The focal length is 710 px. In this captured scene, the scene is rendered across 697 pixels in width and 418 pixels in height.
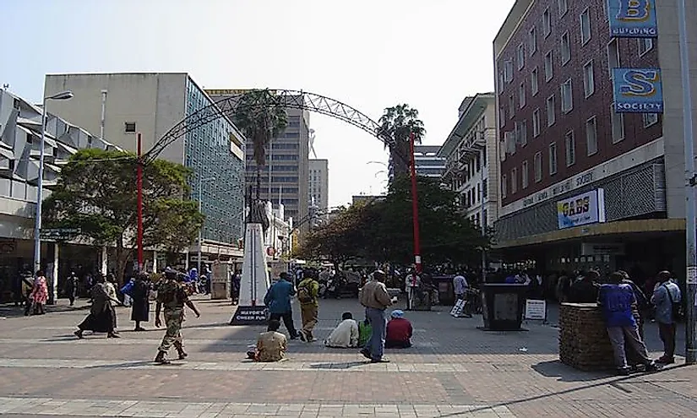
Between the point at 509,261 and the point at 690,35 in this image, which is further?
the point at 509,261

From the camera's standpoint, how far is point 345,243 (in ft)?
146

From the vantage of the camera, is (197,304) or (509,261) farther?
(509,261)

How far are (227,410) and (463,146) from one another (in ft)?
203

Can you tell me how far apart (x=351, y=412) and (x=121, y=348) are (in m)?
8.51

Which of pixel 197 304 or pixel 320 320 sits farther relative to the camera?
pixel 197 304

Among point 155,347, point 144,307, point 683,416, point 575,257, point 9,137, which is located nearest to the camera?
point 683,416

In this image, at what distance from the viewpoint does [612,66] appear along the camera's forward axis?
98.3 ft

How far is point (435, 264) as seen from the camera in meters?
45.5

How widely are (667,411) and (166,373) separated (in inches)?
309

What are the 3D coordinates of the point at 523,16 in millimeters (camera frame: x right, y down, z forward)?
(11163, -12296, 45344)

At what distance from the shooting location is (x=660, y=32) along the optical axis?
25.5m

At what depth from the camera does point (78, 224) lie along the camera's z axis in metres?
29.8

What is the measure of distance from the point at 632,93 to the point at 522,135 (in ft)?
78.7

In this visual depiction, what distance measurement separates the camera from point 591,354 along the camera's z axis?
12.2m

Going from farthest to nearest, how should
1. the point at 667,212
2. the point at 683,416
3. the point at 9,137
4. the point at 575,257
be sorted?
the point at 575,257, the point at 9,137, the point at 667,212, the point at 683,416

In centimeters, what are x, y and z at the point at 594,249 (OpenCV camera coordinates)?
(1048, 173, 3028)

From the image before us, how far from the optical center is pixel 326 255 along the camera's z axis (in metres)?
47.2

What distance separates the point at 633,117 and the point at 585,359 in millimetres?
17984

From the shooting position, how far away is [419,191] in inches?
1623

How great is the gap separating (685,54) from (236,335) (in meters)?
12.4

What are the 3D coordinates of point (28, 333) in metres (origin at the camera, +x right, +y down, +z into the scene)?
(-8.63, 3.37, 19.16)

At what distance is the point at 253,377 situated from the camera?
1180 centimetres
